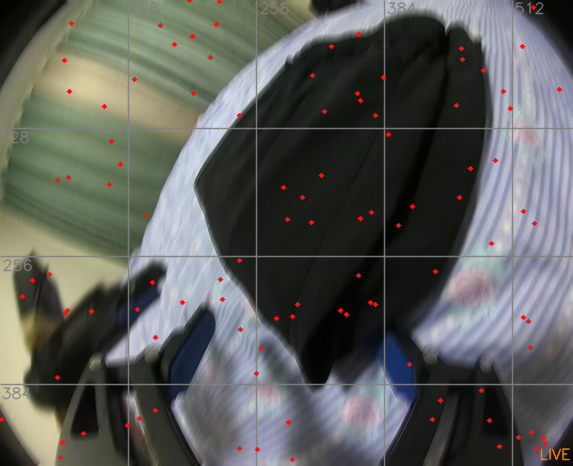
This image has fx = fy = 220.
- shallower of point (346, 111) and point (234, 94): Point (346, 111).
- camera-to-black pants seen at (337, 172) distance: 10.4cm.
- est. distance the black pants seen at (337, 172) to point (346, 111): 4.4cm.
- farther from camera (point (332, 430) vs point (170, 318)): Point (170, 318).
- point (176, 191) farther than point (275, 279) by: 38.2cm.
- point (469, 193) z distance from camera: 6.5cm.
